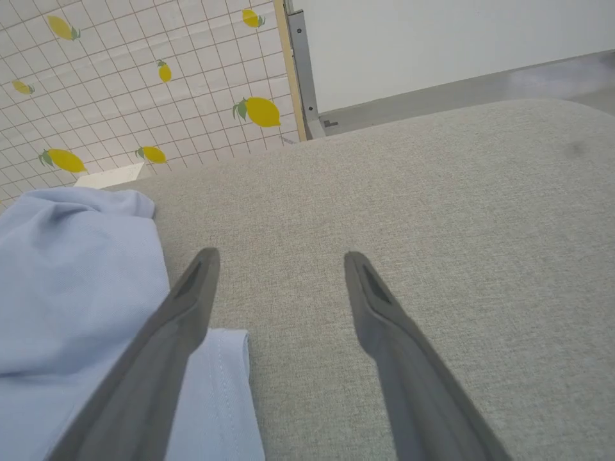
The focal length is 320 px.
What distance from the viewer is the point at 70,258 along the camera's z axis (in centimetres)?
19.5

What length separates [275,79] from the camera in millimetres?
769

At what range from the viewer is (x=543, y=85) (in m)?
1.080

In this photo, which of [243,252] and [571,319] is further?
[243,252]

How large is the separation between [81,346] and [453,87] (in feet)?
3.871

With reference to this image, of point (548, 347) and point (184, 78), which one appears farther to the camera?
point (184, 78)

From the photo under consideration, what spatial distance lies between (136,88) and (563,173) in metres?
0.838

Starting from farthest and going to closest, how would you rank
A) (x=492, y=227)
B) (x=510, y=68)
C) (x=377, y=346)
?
(x=510, y=68) → (x=492, y=227) → (x=377, y=346)

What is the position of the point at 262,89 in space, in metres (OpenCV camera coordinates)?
(-0.112, -0.354, 0.780)

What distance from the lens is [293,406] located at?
17.0 cm

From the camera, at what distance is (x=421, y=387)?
0.068 meters

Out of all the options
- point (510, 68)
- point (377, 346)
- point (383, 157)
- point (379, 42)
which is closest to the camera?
point (377, 346)

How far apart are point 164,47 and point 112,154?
1.146 feet

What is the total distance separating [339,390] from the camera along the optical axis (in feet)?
0.570

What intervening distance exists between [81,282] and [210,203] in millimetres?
143

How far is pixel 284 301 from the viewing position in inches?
8.38

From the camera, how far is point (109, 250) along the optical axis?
208 mm

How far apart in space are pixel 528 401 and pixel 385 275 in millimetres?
96

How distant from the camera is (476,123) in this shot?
348 millimetres

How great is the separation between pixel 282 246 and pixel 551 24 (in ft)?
3.849

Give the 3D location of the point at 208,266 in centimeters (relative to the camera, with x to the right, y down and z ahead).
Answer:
(-3.0, 1.1, 9.2)

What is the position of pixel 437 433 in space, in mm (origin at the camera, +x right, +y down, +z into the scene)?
(24, 37, 60)

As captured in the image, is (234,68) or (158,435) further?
(234,68)
